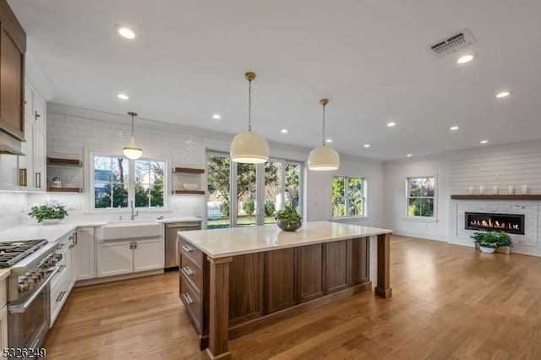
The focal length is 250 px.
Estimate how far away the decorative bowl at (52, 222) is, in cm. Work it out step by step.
Edges: (40, 222), (61, 221)
Actual size ≈ 28.6 cm
Size in pixels = √((61 - 40)² + (222 - 221)²) = 21 px
Depth = focal length × actual size / size in pixels = 250 × 28.6 / 21 = 340.5 cm
